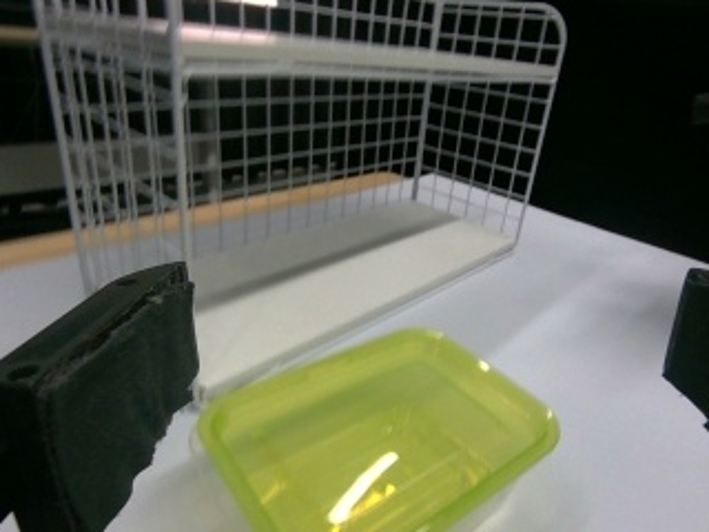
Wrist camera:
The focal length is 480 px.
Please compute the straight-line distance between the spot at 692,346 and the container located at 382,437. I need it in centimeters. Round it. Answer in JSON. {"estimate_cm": 22}
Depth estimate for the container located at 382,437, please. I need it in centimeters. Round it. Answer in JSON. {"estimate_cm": 28}
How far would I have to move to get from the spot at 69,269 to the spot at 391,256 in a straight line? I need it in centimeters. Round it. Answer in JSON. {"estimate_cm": 28}
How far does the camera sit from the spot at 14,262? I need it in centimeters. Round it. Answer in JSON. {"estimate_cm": 42}
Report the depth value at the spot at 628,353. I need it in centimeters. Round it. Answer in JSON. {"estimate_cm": 38}
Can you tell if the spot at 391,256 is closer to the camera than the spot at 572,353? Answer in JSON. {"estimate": false}
